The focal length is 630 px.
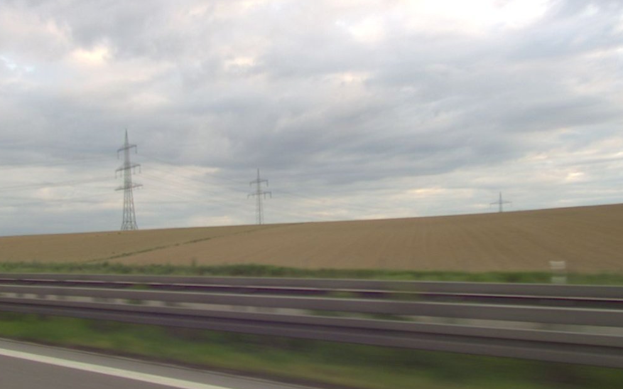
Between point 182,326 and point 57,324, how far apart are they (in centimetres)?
343

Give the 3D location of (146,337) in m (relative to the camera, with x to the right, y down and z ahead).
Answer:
(-2.79, 2.33, 10.16)

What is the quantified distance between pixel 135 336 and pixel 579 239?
59.0 meters

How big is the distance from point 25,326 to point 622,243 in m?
54.0

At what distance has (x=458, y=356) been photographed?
764 cm

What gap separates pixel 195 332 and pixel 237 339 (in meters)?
0.95

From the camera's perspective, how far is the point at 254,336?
948cm

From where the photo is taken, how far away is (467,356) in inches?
300

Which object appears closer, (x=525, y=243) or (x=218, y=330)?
(x=218, y=330)

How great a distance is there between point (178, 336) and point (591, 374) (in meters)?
6.19

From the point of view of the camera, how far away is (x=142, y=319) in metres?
10.0

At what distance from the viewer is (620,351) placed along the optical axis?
620 centimetres

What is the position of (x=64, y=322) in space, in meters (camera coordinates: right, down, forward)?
(-4.94, 2.48, 11.89)

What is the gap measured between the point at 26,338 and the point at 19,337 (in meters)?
0.28

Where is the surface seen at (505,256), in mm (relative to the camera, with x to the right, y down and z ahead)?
(15567, 5002, 53131)

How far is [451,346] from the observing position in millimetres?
7084

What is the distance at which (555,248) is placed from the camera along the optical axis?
56137 mm

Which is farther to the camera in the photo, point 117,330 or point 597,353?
point 117,330

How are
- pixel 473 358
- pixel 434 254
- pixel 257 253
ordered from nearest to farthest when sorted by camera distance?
pixel 473 358 < pixel 434 254 < pixel 257 253

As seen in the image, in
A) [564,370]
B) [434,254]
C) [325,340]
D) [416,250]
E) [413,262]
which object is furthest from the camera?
[416,250]

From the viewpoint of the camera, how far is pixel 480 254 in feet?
185

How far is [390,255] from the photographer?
62.0 meters
